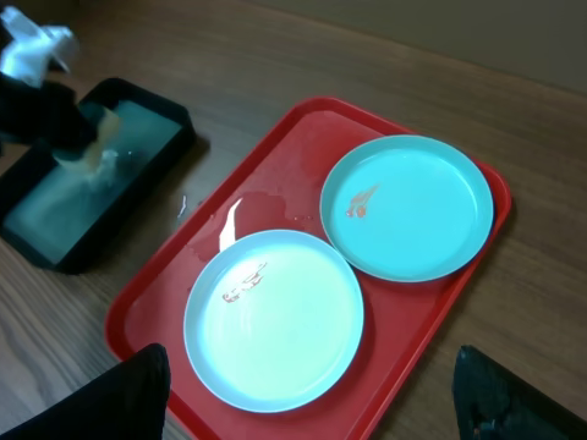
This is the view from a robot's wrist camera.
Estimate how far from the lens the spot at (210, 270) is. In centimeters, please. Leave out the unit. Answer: 44.0
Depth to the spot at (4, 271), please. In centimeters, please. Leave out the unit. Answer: 52.0
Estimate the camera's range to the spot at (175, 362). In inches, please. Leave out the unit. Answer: 16.4
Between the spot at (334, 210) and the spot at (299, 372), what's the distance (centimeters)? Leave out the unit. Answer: 18.0
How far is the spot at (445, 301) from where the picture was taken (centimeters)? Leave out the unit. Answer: 38.0
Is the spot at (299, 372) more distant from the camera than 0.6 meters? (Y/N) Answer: N
